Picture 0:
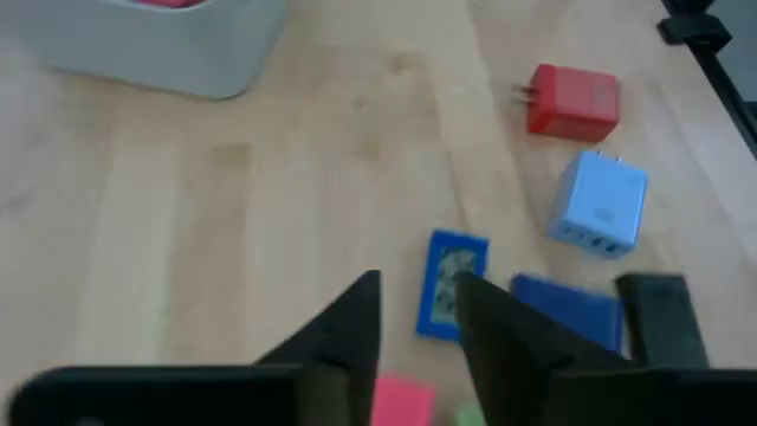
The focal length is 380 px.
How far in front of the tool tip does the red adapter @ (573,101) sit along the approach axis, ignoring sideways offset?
~184 mm.

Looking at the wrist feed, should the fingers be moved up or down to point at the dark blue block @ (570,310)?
Down.

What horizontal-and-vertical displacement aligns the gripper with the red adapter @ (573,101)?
Right: 124 mm, then up: 40 mm.

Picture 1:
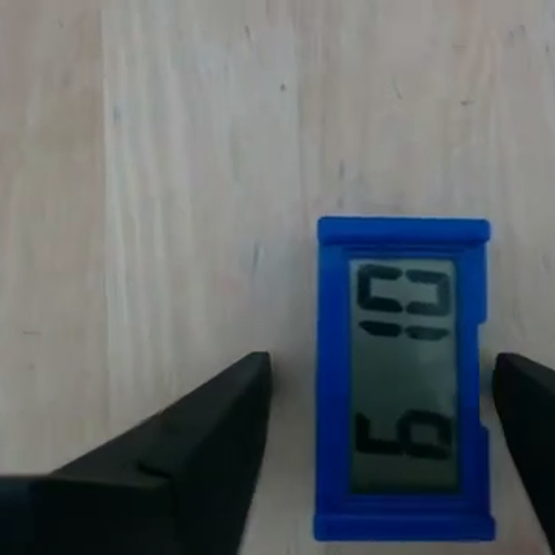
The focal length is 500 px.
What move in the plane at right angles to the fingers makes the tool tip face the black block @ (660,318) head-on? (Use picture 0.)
Right: 149 mm, then down: 73 mm.

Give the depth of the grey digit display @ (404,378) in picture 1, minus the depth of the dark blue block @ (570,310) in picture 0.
-120 mm.

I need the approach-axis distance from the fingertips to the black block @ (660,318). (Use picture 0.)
~88 mm.

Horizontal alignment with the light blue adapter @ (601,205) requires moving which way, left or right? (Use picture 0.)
Right.

